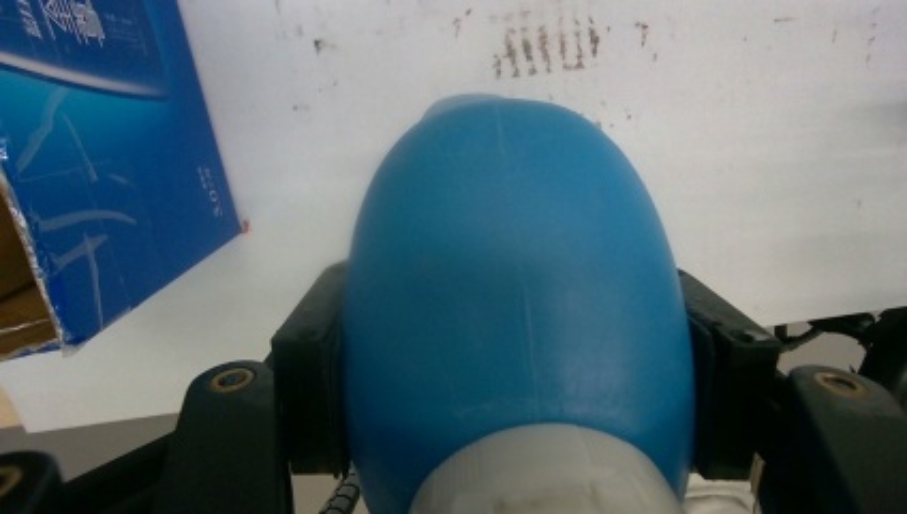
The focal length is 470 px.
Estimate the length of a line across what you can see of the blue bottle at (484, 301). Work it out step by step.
True size ≈ 5.8 cm
Edge pixels: (343, 310), (680, 289)
Size in pixels = √((680 - 343)² + (310 - 289)²) = 338 px
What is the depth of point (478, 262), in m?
0.07
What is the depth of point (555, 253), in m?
0.07
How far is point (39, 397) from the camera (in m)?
0.37
